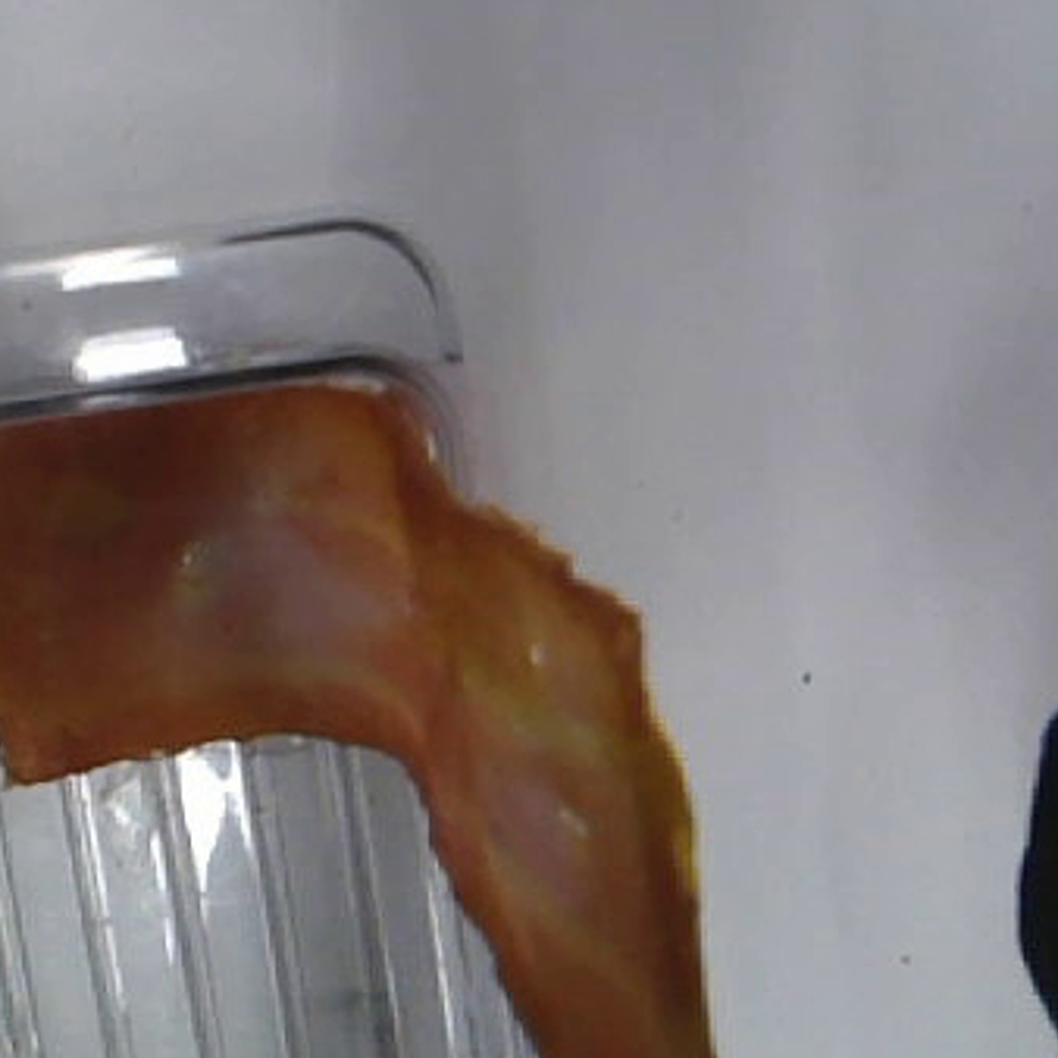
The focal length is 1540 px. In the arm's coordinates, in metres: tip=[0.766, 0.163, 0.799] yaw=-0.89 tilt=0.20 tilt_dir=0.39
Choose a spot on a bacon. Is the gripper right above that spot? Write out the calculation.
Bacon: pixel (258, 561)
Spot straight below the gripper: (367, 600)
Offset right in the picture: about -0.013 m
Offset up in the picture: about 0.004 m
Picture right, in the arm's axes = (cos(yaw), sin(yaw)) = (cos(-0.89), sin(-0.89)) = (0.629, -0.777)
Picture up, in the arm's axes = (-sin(yaw), cos(yaw)) = (0.777, 0.629)
Move = offset right * picture right + offset up * picture up = -0.013 * (0.629, -0.777) + 0.004 * (0.777, 0.629) = (-0.005, 0.013) m
Target = tip + move = (0.766, 0.163) + (-0.005, 0.013) = (0.761, 0.176) m
Distance to move = sqrt((-0.005)^2 + 0.013^2) = 0.014 m
Lined up (within 0.02 m)? 0.014 < 0.02, so yes
